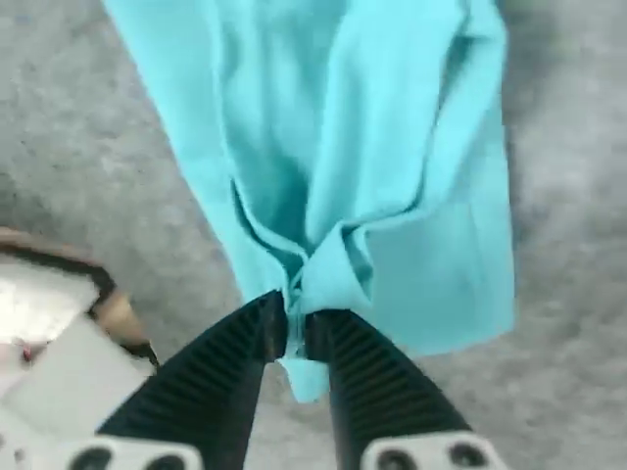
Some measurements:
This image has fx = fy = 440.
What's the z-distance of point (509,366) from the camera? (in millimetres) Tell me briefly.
Around 204 mm.
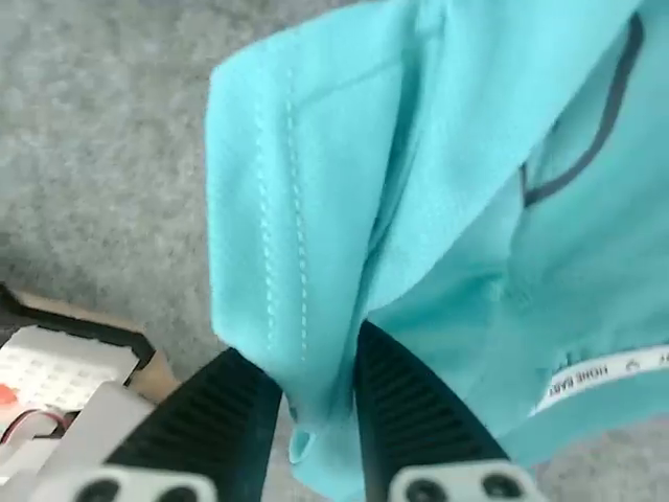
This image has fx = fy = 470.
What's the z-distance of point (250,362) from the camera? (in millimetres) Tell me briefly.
Around 110 mm.
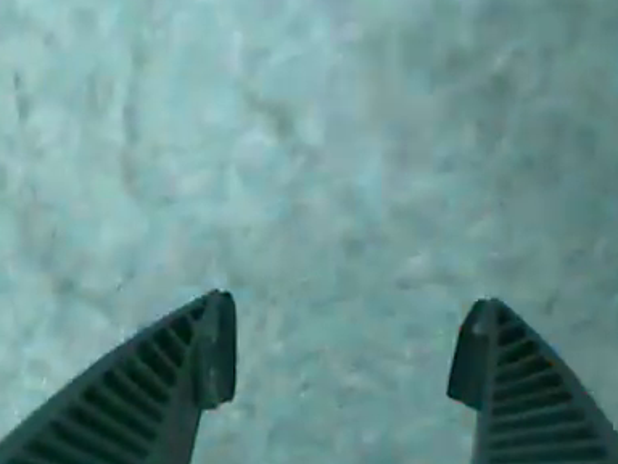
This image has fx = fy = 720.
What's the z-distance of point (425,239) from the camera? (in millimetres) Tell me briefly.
Around 218 mm.
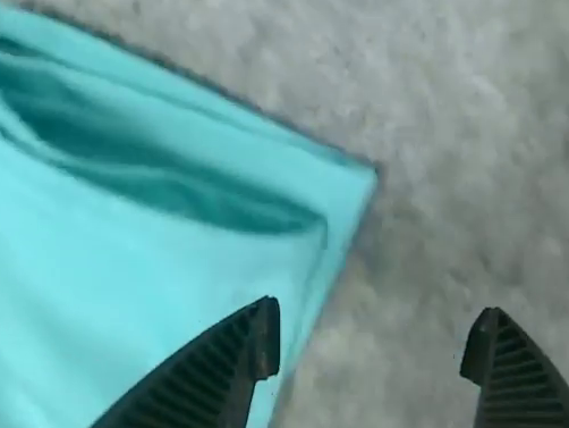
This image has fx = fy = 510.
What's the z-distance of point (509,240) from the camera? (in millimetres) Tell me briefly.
Around 155 mm.
